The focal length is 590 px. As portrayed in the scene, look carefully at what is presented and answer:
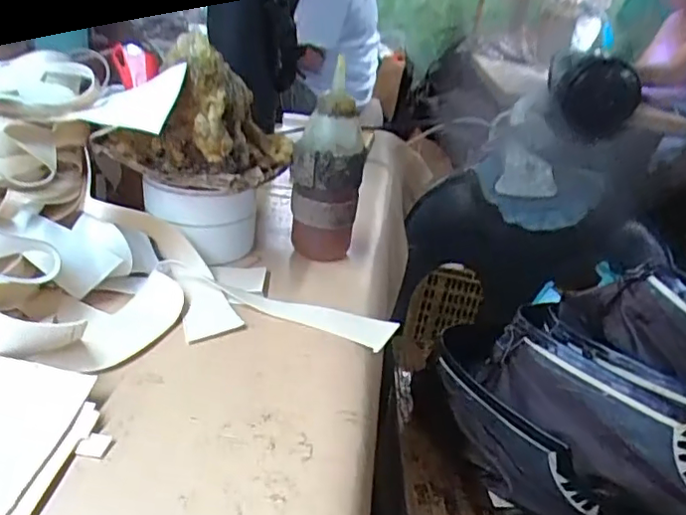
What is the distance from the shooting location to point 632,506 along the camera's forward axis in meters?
0.429

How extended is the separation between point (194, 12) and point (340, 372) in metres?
1.366

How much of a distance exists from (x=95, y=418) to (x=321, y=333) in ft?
0.463

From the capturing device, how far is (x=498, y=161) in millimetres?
770

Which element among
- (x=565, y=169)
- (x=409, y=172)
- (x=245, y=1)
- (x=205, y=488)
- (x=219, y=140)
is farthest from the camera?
(x=409, y=172)

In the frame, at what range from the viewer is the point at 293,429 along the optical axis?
1.000 ft

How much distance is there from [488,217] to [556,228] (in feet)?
0.369

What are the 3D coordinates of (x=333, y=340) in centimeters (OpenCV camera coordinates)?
(-0.6, 5.2, 37.3)

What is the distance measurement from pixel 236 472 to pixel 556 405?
265 millimetres

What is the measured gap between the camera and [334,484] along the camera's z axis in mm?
278

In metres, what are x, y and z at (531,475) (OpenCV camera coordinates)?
(0.143, 0.165, 0.449)

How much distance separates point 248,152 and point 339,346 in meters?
0.161

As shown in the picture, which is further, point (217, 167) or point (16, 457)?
point (217, 167)

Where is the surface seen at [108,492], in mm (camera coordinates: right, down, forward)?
(-104, 104, 262)

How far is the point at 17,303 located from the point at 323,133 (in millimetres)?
237

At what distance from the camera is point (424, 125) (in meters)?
1.786

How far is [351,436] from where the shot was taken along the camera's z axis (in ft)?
1.010

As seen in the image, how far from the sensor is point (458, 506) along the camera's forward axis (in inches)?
17.85

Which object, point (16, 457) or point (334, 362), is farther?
point (334, 362)

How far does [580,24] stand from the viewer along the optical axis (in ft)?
6.706

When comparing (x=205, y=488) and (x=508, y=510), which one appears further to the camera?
(x=508, y=510)

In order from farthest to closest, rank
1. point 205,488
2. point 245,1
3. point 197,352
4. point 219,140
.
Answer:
point 245,1 → point 219,140 → point 197,352 → point 205,488

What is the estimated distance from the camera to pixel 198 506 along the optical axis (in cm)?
26.1
